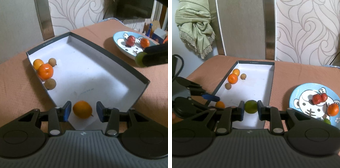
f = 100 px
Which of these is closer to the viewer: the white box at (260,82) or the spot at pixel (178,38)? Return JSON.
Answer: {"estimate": "white box at (260,82)"}
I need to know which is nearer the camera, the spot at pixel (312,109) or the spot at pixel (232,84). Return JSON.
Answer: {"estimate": "spot at pixel (312,109)"}
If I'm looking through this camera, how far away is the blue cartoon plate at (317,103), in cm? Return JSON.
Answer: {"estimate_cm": 25.3}
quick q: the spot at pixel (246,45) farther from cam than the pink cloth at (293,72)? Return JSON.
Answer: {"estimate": true}
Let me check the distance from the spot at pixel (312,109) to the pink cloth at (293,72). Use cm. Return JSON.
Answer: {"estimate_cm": 20.3}
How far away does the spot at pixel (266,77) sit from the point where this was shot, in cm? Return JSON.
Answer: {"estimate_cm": 38.5}
